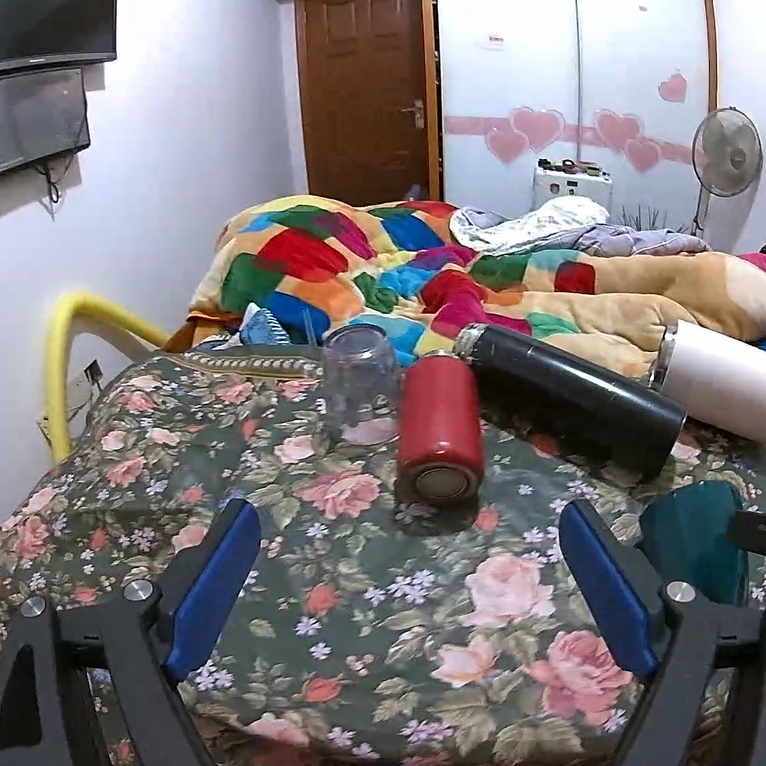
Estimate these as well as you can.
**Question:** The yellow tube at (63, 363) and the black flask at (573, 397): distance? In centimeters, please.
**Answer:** 126.1 centimetres

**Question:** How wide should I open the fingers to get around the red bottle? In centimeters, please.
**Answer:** 5.7 centimetres

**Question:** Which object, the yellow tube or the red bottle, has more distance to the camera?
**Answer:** the yellow tube

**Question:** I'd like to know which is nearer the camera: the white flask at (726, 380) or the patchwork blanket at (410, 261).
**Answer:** the white flask

